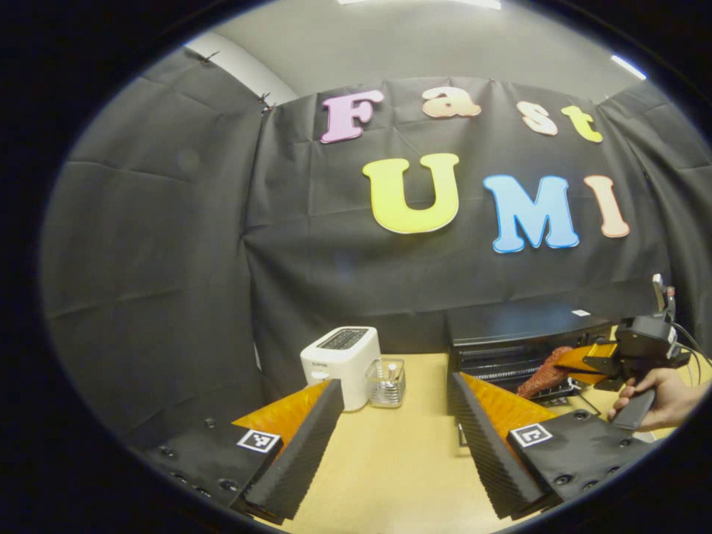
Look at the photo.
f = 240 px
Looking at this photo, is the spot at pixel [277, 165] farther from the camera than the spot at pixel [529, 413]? yes
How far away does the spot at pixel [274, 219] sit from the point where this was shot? 88.8 cm
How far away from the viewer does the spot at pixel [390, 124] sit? 85.5 cm
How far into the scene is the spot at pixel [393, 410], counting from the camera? 44.8 cm
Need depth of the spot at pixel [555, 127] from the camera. 62.3 cm
